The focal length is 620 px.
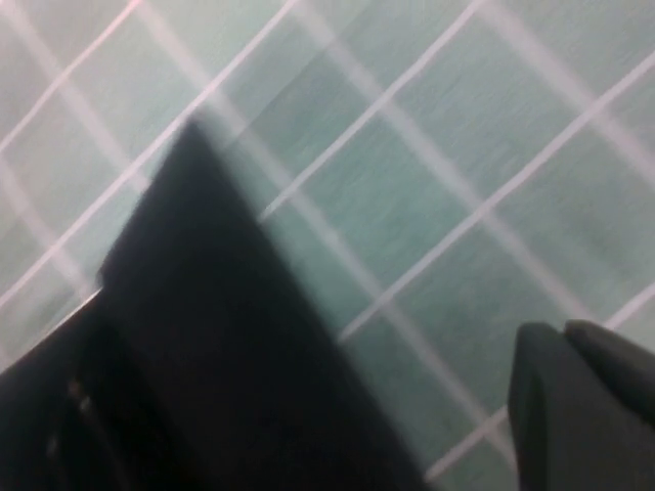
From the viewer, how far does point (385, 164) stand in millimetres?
197

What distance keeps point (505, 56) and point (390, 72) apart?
3.5 cm

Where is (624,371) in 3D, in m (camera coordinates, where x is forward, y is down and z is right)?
(0.095, 0.017, 0.046)

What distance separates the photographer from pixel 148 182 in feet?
0.72

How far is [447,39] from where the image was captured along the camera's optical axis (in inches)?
7.72

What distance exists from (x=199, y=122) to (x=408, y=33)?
7.7 cm

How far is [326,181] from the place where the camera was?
0.663 ft

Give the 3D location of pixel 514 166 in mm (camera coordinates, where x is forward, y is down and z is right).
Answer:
(187, -28, 57)

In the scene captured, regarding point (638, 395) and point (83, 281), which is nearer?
point (638, 395)

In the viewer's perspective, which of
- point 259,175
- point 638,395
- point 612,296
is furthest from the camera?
point 259,175

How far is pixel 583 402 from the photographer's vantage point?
0.09 m

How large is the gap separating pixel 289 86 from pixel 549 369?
143 mm

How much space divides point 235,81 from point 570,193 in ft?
0.38

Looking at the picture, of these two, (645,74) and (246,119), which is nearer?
(645,74)

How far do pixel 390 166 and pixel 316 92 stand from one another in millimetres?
36

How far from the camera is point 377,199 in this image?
0.647 feet

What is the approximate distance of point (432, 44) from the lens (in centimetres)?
19.7

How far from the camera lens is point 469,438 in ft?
0.60

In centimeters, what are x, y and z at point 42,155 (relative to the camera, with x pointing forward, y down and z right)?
(23.3, -3.8, -10.5)

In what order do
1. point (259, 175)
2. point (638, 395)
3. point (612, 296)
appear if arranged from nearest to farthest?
point (638, 395)
point (612, 296)
point (259, 175)

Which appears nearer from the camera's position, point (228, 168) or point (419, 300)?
point (419, 300)

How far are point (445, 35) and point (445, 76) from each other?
1.3 centimetres

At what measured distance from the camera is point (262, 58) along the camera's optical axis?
21.2 cm
